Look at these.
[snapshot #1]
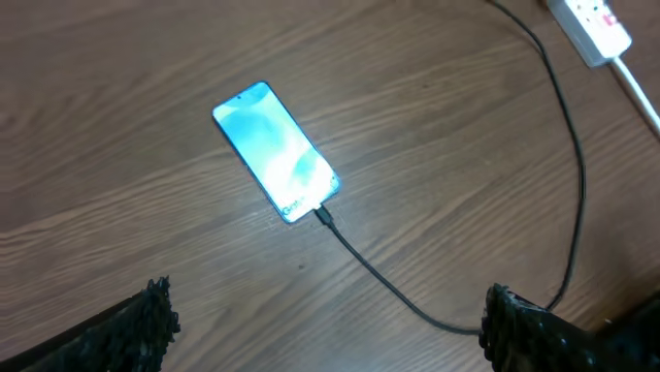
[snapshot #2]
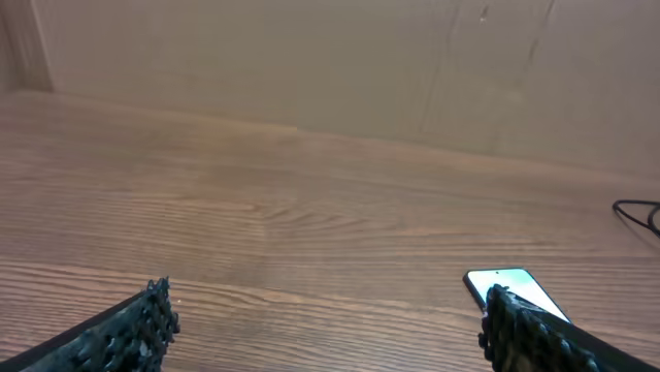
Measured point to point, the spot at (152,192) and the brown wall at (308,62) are 32.7 cm apart.
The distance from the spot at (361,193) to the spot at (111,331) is 39.9 cm.
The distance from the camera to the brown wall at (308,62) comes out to 56.8 cm.
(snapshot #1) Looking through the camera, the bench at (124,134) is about 36.9 cm away.
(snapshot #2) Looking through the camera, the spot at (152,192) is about 39.9 cm away.
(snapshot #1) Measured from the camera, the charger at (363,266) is 36.9 cm away.
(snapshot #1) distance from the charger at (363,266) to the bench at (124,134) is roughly 30.2 cm
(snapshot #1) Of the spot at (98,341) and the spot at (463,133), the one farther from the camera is the spot at (463,133).
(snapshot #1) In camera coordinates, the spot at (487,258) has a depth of 38.8 cm.
